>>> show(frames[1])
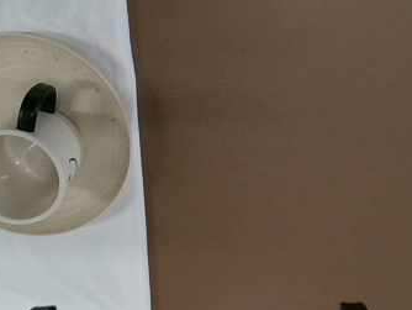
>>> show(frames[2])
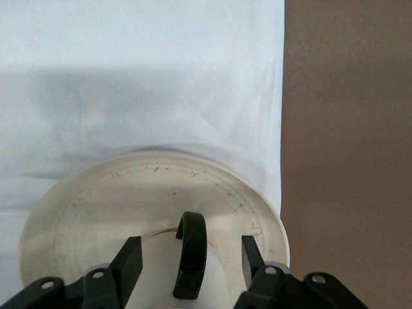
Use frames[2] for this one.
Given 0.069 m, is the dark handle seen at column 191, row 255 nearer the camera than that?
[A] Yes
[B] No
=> [B] No
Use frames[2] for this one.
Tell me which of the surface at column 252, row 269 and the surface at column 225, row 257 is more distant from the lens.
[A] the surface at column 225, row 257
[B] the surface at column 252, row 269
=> [A] the surface at column 225, row 257
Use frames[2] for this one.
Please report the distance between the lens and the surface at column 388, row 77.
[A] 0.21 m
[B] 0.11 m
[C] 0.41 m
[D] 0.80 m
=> [A] 0.21 m
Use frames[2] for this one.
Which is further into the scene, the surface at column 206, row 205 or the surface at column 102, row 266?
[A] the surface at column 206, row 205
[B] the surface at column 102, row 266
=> [A] the surface at column 206, row 205
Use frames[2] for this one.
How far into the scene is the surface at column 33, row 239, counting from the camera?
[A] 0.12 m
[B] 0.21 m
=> [B] 0.21 m
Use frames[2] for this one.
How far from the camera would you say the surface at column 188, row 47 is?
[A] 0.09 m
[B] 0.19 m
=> [B] 0.19 m
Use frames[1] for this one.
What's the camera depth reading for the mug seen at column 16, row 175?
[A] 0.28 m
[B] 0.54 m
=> [B] 0.54 m
